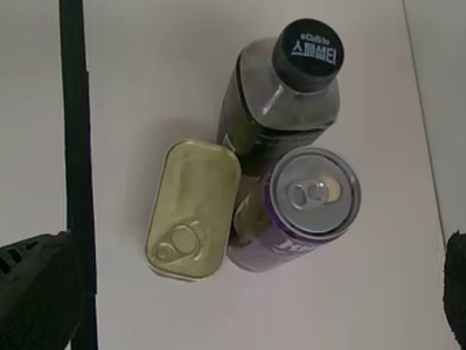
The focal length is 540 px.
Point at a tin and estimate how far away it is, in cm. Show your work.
Location: (189, 229)
Opposite edges: (179, 278), (208, 143)
Span in pixels = √((208 − 179)² + (278 − 143)²) = 138 px
True span ≈ 10.1 cm
Depth = focal length × true span ÷ span in pixels = 540 × 10.1 ÷ 138 = 39.5 cm
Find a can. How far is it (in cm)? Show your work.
Location: (305, 204)
Opposite edges: (258, 181), (321, 244)
Span in pixels = √((321 − 258)² + (244 − 181)²) = 89 px
True span ≈ 5.1 cm
Depth = focal length × true span ÷ span in pixels = 540 × 5.1 ÷ 89 = 30.9 cm
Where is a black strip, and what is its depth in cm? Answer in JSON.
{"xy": [74, 69], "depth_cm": 43.0}
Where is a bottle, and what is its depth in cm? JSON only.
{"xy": [280, 103], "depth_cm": 33.2}
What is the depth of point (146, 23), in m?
0.457
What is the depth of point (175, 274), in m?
0.373
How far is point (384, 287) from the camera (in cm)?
46.9
